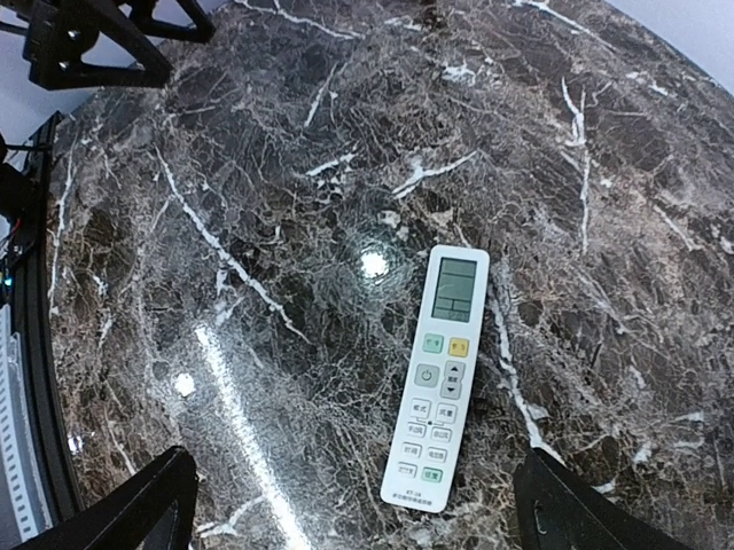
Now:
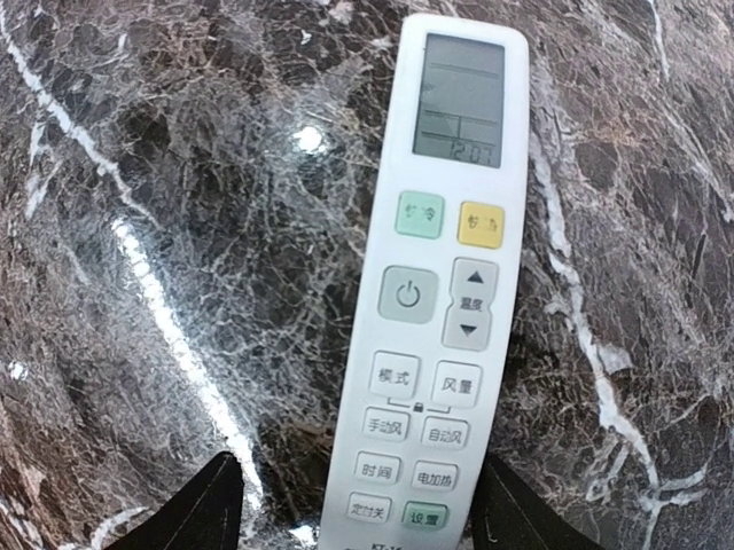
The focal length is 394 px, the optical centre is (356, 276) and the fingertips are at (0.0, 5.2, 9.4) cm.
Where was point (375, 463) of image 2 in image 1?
[410, 446]
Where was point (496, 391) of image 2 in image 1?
[463, 417]
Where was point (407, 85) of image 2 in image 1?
[431, 284]
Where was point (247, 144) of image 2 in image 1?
[356, 305]
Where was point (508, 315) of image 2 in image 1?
[469, 384]
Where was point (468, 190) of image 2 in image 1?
[454, 333]
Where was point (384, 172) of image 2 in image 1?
[419, 325]
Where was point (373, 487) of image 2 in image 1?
[408, 459]
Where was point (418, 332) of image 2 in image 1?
[430, 391]
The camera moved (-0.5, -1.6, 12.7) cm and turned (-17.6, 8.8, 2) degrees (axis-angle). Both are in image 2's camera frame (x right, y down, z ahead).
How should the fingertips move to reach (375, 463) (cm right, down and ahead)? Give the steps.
Match in image 1: (410, 446)
Lens distortion: too large to triangulate
Depth ≈ 8.3 cm
Right of the camera ≈ 0.4 cm
Down from the camera ≈ 4.3 cm
From the fingertips = (right, down, depth) − fingertips = (0.4, 4.3, 8.3) − (0.0, 5.2, 9.4) = (0.4, -0.9, -1.1) cm
Would the fingertips close on that exact spot? maybe
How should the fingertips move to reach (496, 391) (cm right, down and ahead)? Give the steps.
Match in image 1: (463, 417)
Lens distortion: too large to triangulate
Depth ≈ 8.1 cm
Right of the camera ≈ 3.1 cm
Down from the camera ≈ 2.6 cm
From the fingertips = (right, down, depth) − fingertips = (3.1, 2.6, 8.1) − (0.0, 5.2, 9.4) = (3.1, -2.6, -1.3) cm
Would the fingertips close on that exact spot? no
